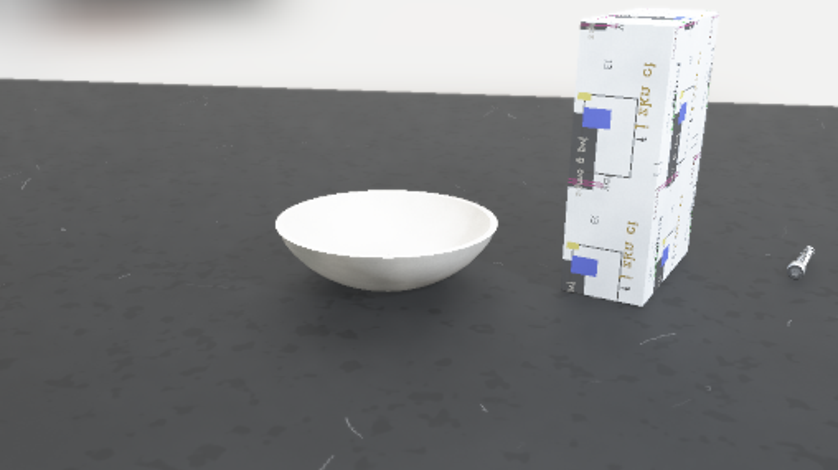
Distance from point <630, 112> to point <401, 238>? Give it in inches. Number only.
5
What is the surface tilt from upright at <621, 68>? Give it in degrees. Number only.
0
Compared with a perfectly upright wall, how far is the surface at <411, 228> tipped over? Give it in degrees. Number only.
47
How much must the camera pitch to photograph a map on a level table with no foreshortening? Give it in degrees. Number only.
71
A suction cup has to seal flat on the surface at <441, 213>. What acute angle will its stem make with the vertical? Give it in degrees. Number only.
57
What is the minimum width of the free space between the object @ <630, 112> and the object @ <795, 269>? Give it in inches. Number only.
2
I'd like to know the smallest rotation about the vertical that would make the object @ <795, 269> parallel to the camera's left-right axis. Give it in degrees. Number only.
57
